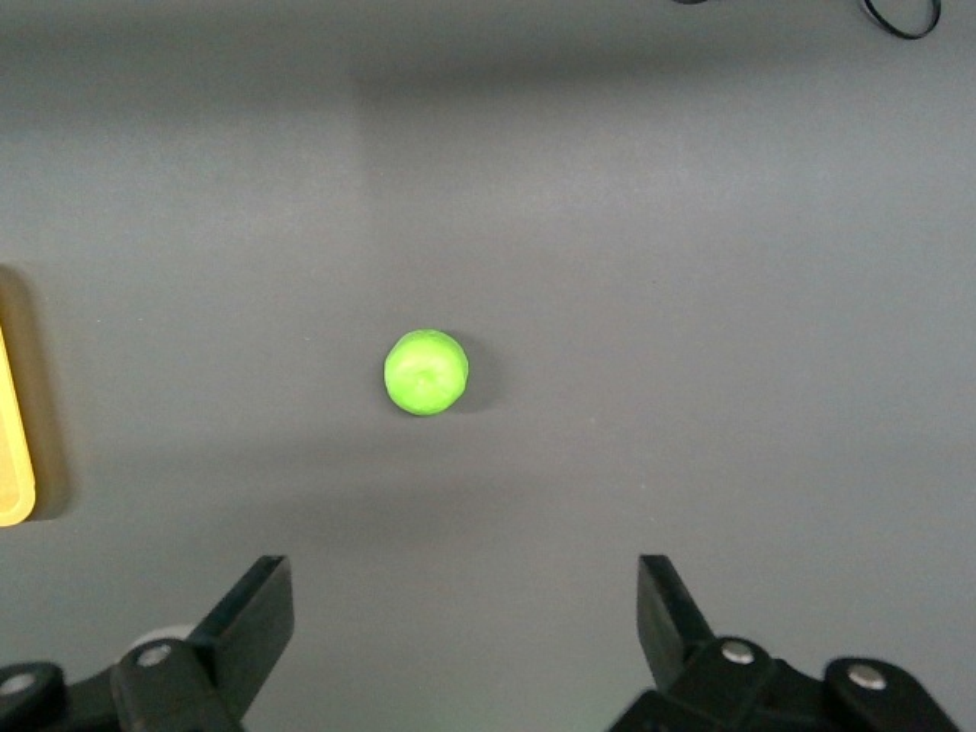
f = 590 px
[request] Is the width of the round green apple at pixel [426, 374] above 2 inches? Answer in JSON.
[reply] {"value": true}
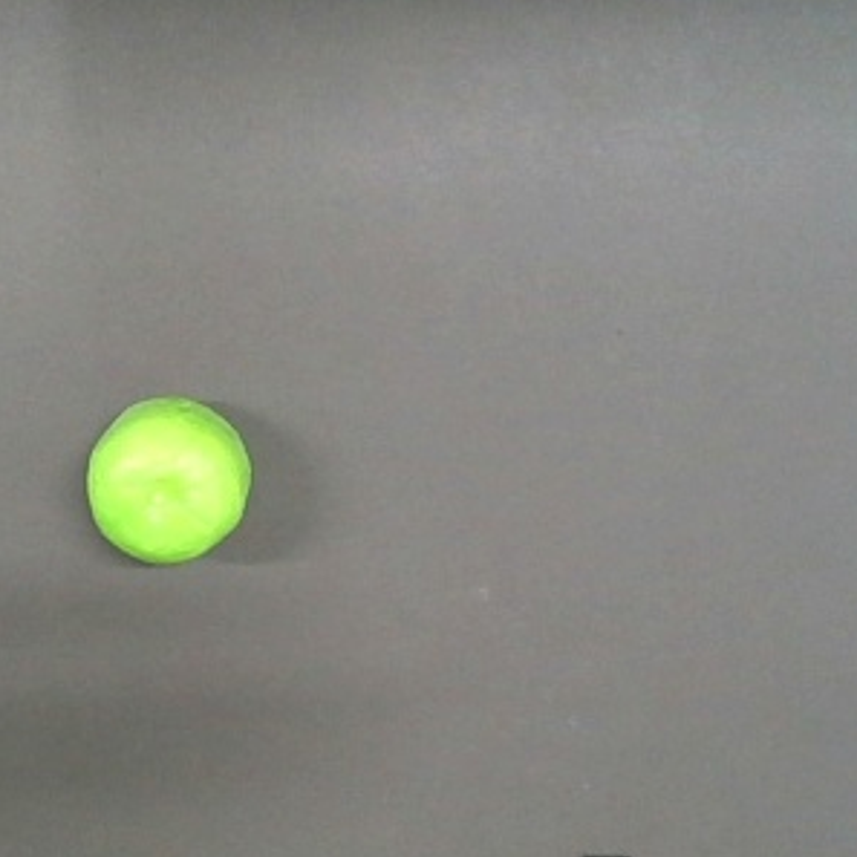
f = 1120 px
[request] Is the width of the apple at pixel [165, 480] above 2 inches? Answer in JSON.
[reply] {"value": true}
